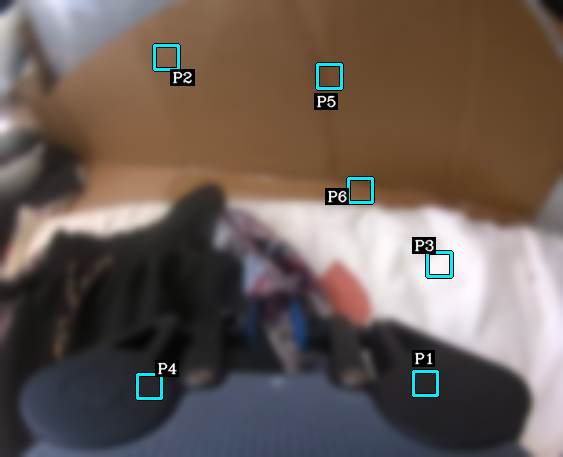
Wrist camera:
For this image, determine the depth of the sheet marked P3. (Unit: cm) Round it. 16
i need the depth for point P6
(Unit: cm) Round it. 25
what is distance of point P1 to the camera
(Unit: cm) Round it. 5
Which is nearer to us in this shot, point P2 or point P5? point P5
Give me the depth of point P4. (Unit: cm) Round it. 5
